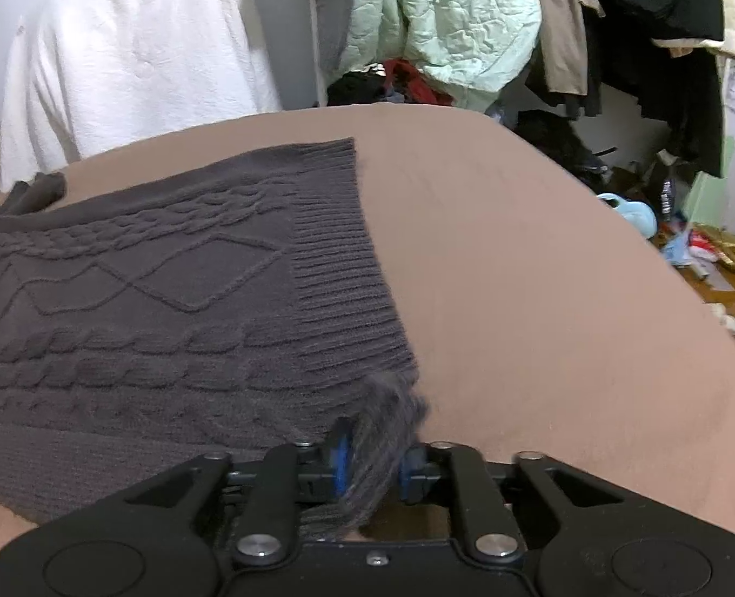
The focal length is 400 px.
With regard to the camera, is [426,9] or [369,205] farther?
[426,9]

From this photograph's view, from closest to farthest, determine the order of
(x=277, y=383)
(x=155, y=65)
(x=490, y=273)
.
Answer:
(x=277, y=383), (x=490, y=273), (x=155, y=65)

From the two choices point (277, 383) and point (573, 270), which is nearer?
point (277, 383)

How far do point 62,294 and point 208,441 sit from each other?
0.201 metres

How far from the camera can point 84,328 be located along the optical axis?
0.676 feet

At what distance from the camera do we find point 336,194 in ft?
1.033

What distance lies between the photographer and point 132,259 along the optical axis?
26.3 centimetres

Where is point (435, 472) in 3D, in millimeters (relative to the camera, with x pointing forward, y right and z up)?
(94, 17, -44)

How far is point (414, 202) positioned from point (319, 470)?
25.3 cm

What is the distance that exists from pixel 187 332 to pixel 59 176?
48.1 centimetres

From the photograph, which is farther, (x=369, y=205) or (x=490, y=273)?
(x=369, y=205)

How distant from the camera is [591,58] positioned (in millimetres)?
873

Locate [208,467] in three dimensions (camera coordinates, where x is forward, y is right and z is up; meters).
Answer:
(0.082, -0.037, -0.038)

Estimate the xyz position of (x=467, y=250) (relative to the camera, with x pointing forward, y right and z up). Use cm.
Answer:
(25.6, 6.5, 3.2)

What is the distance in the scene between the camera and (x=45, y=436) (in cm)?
13.8

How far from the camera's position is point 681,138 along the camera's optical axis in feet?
3.537

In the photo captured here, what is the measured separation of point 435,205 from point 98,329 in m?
0.255

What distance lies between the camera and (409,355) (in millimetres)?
185

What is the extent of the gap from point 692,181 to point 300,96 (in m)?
1.752

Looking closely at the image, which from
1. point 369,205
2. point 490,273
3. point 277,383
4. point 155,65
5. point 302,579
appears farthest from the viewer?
point 155,65

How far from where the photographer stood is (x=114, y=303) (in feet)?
0.741

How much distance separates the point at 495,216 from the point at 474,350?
0.463ft

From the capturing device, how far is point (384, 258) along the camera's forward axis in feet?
0.818
